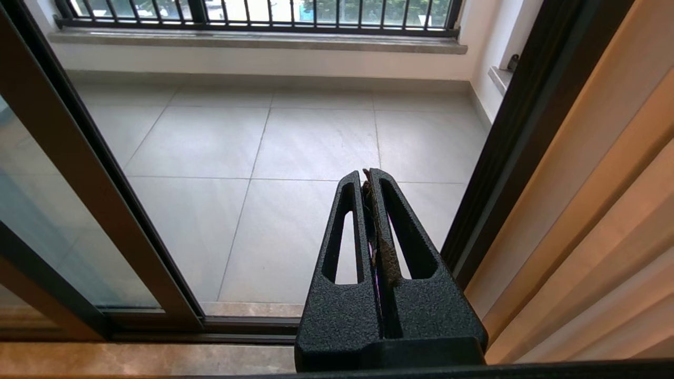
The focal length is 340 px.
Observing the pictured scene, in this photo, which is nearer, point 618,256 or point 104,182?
point 618,256

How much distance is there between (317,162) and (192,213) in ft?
1.96

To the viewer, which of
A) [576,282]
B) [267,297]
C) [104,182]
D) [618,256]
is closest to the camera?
[618,256]

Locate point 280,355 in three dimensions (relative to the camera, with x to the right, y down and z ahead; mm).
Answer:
(-166, 475, 975)

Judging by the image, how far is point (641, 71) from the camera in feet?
1.07

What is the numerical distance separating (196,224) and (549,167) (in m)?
1.25

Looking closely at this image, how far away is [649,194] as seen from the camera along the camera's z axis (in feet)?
1.16

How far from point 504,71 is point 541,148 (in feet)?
4.87

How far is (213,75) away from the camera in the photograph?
2.06 metres

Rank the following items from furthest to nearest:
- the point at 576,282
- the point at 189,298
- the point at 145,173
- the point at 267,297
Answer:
the point at 145,173 → the point at 267,297 → the point at 189,298 → the point at 576,282

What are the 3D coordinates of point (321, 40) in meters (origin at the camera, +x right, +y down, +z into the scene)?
(-0.094, -0.869, 1.925)

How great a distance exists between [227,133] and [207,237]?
2.186 feet

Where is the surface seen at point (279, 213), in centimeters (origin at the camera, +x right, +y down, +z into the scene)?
(-24.1, 9.3, 140.1)

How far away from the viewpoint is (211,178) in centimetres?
153.1

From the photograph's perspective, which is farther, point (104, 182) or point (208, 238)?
point (208, 238)

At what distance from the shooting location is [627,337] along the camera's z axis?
40.5 cm

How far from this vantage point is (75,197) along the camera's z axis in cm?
65.6

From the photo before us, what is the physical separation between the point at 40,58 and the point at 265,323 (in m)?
0.85

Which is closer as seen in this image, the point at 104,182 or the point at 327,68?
the point at 104,182

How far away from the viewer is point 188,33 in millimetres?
1921

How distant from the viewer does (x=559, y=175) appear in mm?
437

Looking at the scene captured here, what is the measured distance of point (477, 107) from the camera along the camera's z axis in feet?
6.46

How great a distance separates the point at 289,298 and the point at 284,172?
2.048 feet
